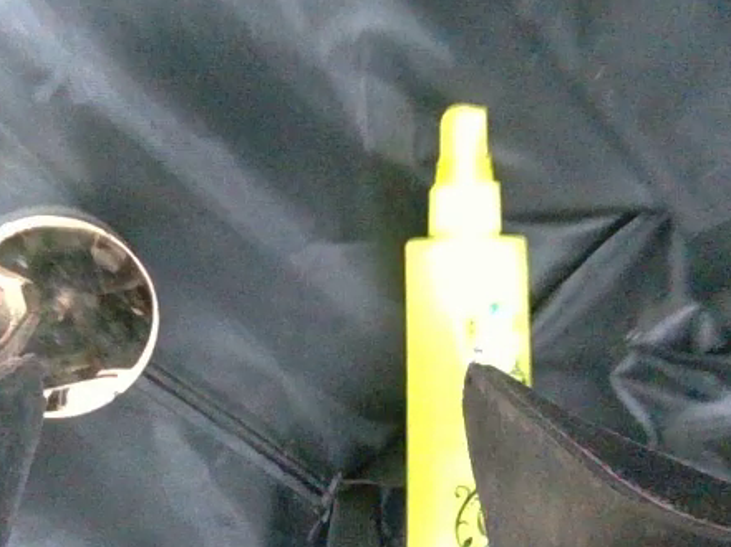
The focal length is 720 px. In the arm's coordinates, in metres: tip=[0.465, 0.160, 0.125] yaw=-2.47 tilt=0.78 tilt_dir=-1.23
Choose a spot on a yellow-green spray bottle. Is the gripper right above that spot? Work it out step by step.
Yellow-green spray bottle: at (466, 262)
Spot straight below the gripper: (169, 300)
Error right in the image ≈ 0.092 m
Error up in the image ≈ 0.014 m
Image right, in the arm's axes = (cos(yaw), sin(yaw)) = (cos(-2.47), sin(-2.47)) = (-0.783, -0.622)
Image up, in the arm's axes = (-sin(yaw), cos(yaw)) = (0.622, -0.783)
Move = error right * image right + error up * image up = 0.092 * (-0.783, -0.622) + 0.014 * (0.622, -0.783) = (-0.063, -0.068) m
Goal = tip + move = (0.465, 0.160) + (-0.063, -0.068) = (0.402, 0.092) m
Distance to move = sqrt((-0.063)^2 + (-0.068)^2) = 0.093 m
Lined up (within 0.02 m)? 0.093 >= 0.02, so no
